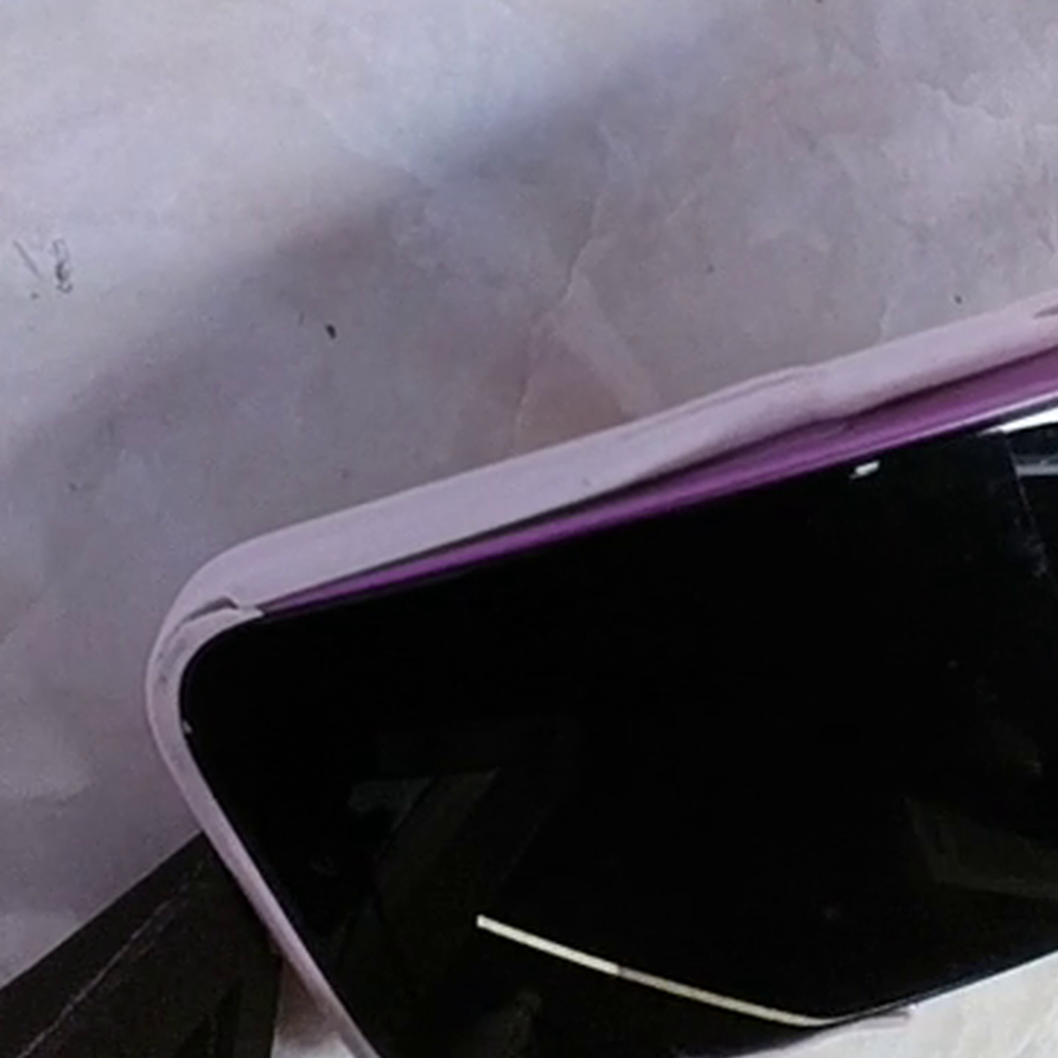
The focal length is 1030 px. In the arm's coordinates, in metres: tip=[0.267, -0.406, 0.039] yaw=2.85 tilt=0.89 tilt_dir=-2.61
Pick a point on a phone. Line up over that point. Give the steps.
Phone: at (753, 750)
Spot straight below the gripper: (694, 890)
Offset right in the image ~ -0.004 m
Offset up in the image ~ 0.018 m
Image right, in the arm's axes = (cos(yaw), sin(yaw)) = (cos(2.85), sin(2.85)) = (-0.958, 0.287)
Image up, in the arm's axes = (-sin(yaw), cos(yaw)) = (-0.287, -0.958)
Move = offset right * image right + offset up * image up = -0.004 * (-0.958, 0.287) + 0.018 * (-0.287, -0.958) = (-0.001, -0.018) m
Target = tip + move = (0.267, -0.406) + (-0.001, -0.018) = (0.266, -0.424) m
Distance to move = sqrt((-0.001)**2 + (-0.018)**2) = 0.018 m
Lined up before moving (within 0.02 m)? 0.018 < 0.02, so yes
